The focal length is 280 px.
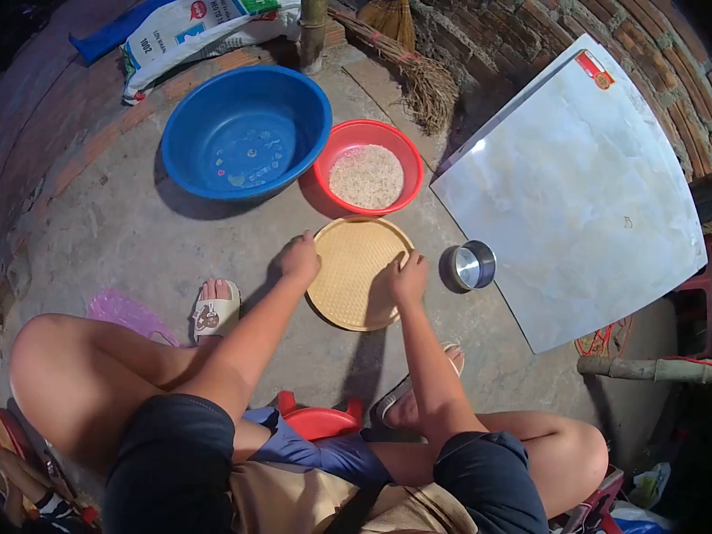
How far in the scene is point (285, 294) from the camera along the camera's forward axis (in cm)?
45.1

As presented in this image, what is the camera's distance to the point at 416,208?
69.2 centimetres

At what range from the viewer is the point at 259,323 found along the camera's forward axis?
1.239ft

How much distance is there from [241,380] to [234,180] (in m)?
0.52

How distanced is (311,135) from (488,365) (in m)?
0.76

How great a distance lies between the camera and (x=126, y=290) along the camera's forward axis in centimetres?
52.8

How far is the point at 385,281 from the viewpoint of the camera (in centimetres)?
63.6

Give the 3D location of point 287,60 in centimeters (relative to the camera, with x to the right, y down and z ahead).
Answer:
(-22.6, -70.9, 72.5)

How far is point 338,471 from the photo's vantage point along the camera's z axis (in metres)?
0.31

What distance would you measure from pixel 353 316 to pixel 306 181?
35.5cm

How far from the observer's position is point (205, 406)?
0.21m

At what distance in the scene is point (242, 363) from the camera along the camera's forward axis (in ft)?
1.05

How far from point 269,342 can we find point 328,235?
0.33m

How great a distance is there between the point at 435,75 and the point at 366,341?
2.580ft

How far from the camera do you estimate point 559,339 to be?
60.7cm

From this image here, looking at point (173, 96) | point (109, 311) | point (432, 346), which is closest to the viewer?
point (432, 346)

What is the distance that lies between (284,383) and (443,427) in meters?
0.39

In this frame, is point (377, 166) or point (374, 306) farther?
point (377, 166)

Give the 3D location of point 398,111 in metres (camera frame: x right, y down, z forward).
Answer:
(0.134, -0.468, 0.729)

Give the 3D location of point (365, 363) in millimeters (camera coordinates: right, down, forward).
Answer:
(24, 226, 615)

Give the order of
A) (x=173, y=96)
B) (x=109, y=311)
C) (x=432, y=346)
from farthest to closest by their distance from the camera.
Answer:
(x=173, y=96) → (x=109, y=311) → (x=432, y=346)

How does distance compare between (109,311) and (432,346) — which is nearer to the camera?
(432,346)
